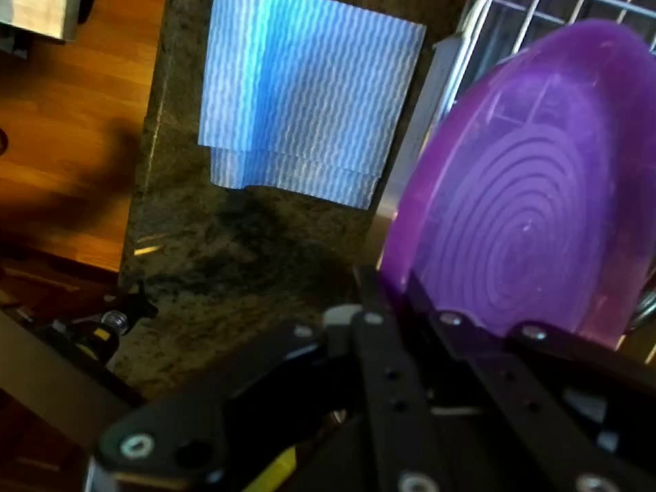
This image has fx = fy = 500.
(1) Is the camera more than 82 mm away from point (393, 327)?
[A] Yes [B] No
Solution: [A] Yes
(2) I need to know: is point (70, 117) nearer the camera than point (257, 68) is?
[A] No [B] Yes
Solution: [A] No
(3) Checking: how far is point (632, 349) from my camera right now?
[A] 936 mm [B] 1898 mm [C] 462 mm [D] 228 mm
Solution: [C] 462 mm
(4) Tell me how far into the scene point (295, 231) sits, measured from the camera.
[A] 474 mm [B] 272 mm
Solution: [A] 474 mm
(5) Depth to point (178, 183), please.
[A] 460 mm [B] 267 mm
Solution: [A] 460 mm
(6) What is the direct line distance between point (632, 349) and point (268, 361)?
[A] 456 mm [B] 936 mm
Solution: [A] 456 mm
